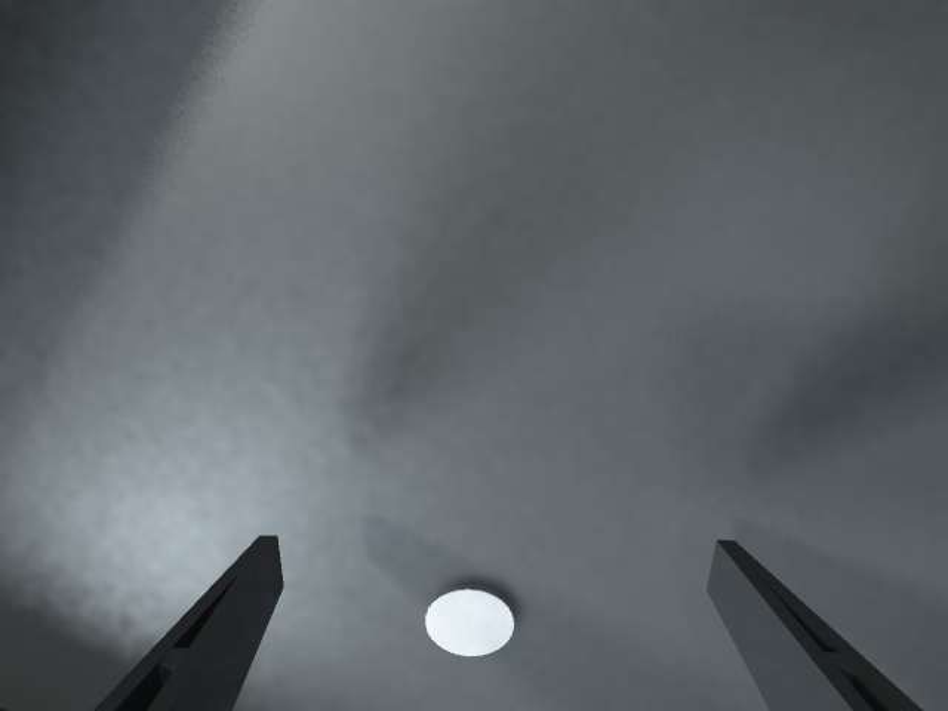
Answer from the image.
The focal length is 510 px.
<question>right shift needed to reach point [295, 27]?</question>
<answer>no</answer>
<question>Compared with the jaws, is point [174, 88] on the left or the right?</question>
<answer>The side of the gripper that point [174, 88] is on is the left.</answer>
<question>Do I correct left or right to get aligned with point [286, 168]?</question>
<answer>To grasp point [286, 168], the jaws have to slide left.</answer>
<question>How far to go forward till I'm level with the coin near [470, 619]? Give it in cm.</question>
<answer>Only counting the approach direction, the coin near [470, 619] is forward of the fingertip plane by 1.8 centimeters.</answer>
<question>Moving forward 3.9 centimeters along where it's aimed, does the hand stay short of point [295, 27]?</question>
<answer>no</answer>
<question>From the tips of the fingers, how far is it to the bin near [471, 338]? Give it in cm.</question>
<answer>Straight-line range from the fingertips to the bin near [471, 338]: 4.3 centimeters.</answer>
